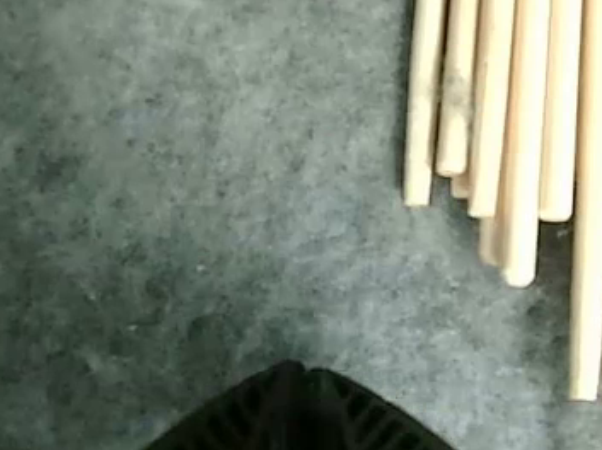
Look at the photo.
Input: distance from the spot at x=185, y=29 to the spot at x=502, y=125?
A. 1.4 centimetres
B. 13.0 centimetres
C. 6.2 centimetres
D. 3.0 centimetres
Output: C
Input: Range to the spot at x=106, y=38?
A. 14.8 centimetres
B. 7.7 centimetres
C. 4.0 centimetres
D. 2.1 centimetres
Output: A
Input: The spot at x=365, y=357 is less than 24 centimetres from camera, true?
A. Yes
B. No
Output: A
